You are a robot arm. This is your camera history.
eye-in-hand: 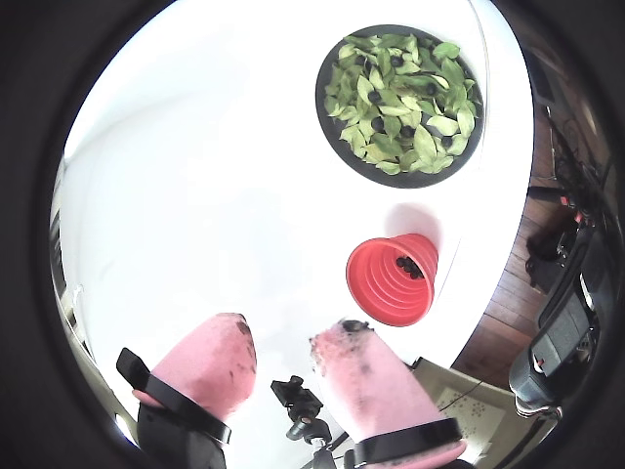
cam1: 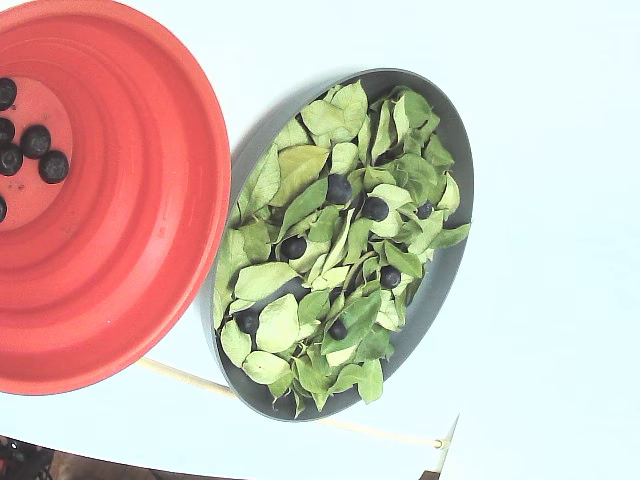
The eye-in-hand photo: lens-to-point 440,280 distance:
12.4 in
